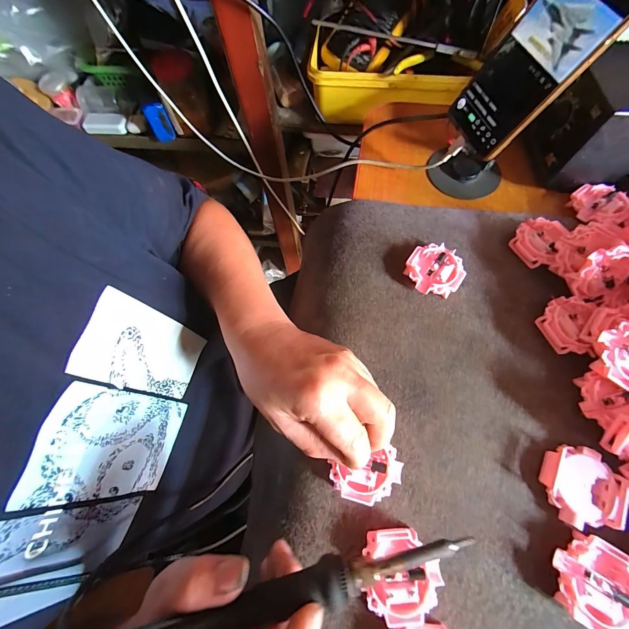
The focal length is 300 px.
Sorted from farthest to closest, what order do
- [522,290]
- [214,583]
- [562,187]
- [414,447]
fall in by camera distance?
[562,187], [522,290], [414,447], [214,583]

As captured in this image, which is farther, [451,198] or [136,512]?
[451,198]

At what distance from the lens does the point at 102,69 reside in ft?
1.998

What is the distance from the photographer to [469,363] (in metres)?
0.267

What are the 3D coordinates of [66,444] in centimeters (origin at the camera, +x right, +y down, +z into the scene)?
(-16.8, 8.8, 20.3)

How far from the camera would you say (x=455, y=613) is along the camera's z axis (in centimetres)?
20.7

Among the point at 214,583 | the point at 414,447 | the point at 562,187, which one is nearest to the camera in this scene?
the point at 214,583

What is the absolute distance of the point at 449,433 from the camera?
9.71 inches

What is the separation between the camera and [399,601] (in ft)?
0.653

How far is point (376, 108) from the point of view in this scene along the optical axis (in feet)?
1.305

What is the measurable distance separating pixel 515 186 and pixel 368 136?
0.184m

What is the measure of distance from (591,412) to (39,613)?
41.9 centimetres

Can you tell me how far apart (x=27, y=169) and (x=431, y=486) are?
0.348 meters

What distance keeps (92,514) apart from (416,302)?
31.6 centimetres

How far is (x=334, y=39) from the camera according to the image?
0.434 metres

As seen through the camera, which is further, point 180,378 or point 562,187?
point 562,187

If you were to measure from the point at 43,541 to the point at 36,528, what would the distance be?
12mm

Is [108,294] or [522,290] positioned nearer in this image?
[108,294]

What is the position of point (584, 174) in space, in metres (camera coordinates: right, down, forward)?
(0.285, -0.147, 0.316)

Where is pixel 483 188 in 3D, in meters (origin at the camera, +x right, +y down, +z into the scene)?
(0.194, -0.145, 0.344)

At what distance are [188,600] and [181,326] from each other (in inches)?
7.51

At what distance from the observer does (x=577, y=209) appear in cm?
31.7

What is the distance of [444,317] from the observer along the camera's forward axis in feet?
0.931
